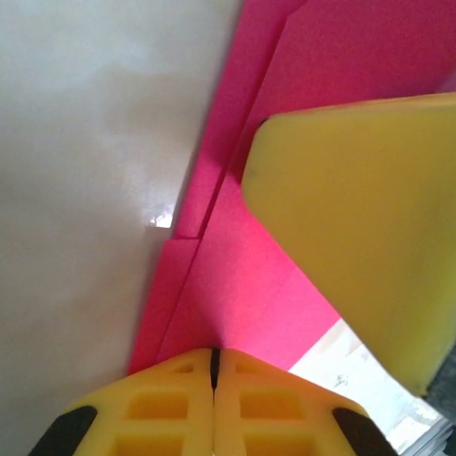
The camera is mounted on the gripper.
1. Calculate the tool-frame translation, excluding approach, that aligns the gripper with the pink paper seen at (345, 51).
3 cm right; 7 cm up
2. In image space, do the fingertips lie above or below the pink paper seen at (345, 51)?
below
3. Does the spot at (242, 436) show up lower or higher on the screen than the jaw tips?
lower
